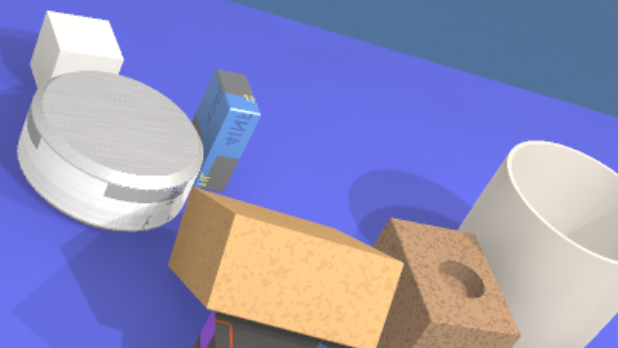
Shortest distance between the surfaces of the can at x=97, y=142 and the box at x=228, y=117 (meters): 0.007
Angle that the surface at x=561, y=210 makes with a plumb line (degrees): 1
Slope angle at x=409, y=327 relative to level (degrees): 90
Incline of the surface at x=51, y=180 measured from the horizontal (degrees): 90
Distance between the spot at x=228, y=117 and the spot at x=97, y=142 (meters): 0.070
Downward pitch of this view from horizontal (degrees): 32
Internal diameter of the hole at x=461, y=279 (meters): 0.024
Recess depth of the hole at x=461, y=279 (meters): 0.009
